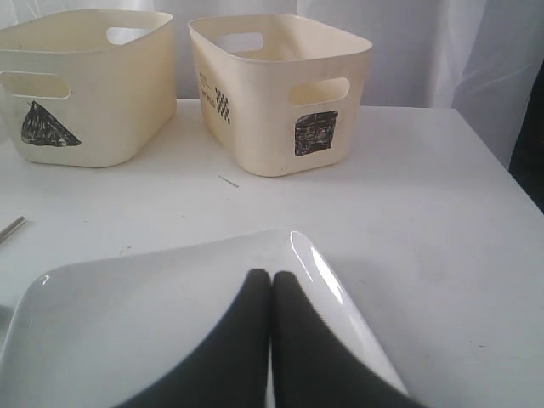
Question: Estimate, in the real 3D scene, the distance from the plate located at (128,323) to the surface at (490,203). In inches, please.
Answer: about 16.1 inches

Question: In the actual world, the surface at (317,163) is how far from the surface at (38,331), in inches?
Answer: about 14.0 inches

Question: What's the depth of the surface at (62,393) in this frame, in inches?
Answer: about 11.3 inches

